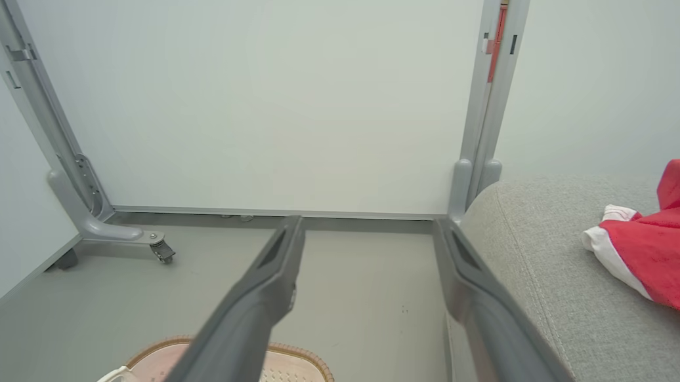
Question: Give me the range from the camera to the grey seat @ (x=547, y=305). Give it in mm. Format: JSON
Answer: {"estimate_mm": 269}

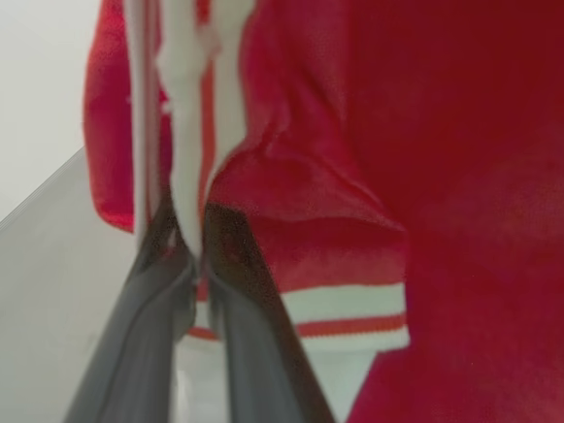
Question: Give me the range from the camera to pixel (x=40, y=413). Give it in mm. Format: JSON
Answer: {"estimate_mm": 547}

